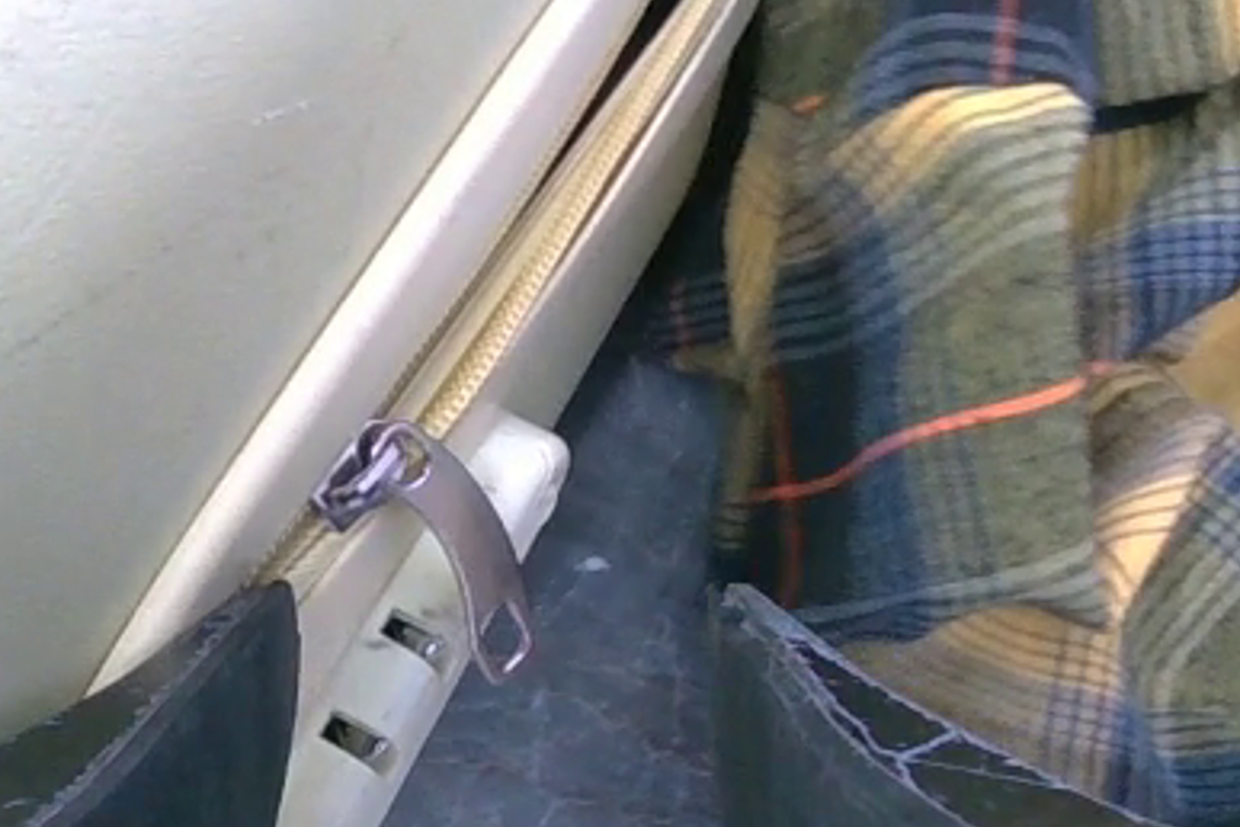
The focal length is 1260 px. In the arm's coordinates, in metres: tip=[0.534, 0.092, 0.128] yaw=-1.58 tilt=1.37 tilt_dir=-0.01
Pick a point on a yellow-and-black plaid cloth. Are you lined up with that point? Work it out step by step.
Yellow-and-black plaid cloth: at (1113, 309)
Going straight down, the gripper lands at: (485, 810)
Error right in the picture: about 0.101 m
Error up in the picture: about 0.062 m
Picture right, in the arm's axes = (cos(yaw), sin(yaw)) = (cos(-1.58), sin(-1.58)) = (-0.009, -1.000)
Picture up, in the arm's axes = (-sin(yaw), cos(yaw)) = (1.000, -0.009)
Move = error right * picture right + error up * picture up = 0.101 * (-0.009, -1.000) + 0.062 * (1.000, -0.009) = (0.061, -0.102) m
Target = tip + move = (0.534, 0.092) + (0.061, -0.102) = (0.595, -0.010) m
Distance to move = sqrt(0.061^2 + (-0.102)^2) = 0.119 m
Lined up (within 0.02 m)? 0.119 >= 0.02, so no
